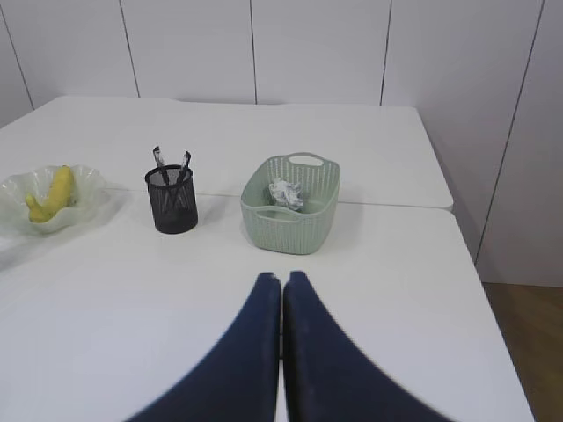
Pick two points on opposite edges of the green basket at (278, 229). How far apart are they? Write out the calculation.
Real size ≈ 16.1 cm
Opposite edges: (243, 193), (334, 209)
Size in the image = √((334 − 243)² + (209 − 193)²) = 92 px
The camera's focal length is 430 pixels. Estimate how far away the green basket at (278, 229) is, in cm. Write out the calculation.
Depth = focal length × real size / size in the image = 430 × 16.1 / 92 = 75.3 cm
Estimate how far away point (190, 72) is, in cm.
138.6
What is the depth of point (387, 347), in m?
0.556
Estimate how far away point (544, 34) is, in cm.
119.2
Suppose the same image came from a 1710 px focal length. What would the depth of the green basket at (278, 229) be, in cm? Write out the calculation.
Depth = focal length × real size / size in the image = 1710 × 16.1 / 92 = 299.3 cm
